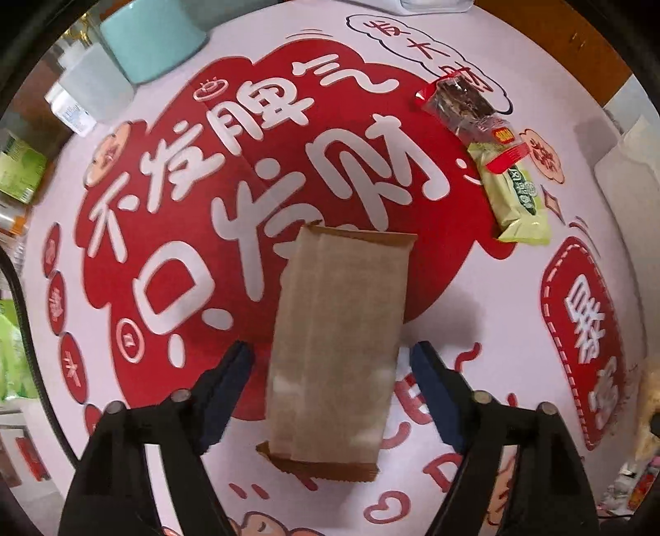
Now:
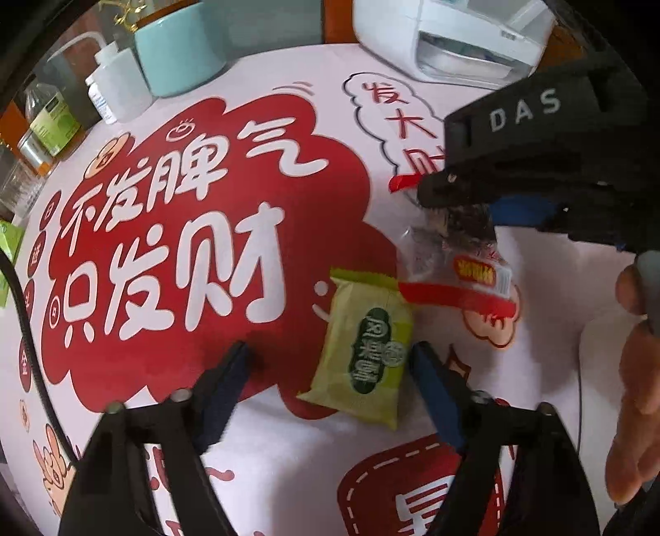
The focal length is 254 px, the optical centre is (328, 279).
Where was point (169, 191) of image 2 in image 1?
[254, 130]
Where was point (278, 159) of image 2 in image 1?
[356, 83]
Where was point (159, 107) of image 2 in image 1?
[150, 90]
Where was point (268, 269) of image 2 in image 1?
[419, 158]
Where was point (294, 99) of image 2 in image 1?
[320, 41]
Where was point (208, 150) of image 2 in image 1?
[270, 90]
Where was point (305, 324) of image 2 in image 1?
[467, 190]
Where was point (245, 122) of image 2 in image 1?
[289, 64]
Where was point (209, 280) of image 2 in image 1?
[374, 182]
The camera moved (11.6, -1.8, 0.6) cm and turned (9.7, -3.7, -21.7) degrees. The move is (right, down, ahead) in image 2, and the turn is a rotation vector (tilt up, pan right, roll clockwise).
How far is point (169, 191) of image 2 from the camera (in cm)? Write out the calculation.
Match in image 1: (254, 130)
Lens distortion: too large to triangulate
Depth: about 15.8 cm
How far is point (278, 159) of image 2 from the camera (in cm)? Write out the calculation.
Match in image 1: (356, 83)
Lens distortion: too large to triangulate
Depth: about 16.4 cm
